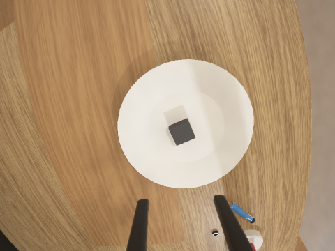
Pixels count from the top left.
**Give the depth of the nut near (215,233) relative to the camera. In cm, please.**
38.0 cm

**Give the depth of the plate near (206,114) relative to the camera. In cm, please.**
29.1 cm

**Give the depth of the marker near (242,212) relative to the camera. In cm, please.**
35.4 cm

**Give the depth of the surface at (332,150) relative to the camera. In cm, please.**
56.7 cm

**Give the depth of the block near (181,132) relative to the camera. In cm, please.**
28.4 cm

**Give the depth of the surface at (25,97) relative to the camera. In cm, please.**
27.8 cm

